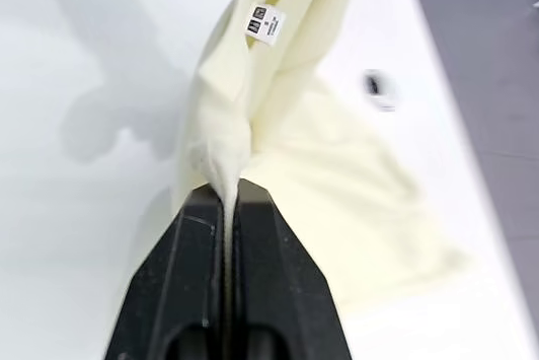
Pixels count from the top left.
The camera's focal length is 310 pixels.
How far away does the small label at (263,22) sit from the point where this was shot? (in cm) 12.7 centimetres or so.
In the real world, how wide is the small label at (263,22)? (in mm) 14 millimetres
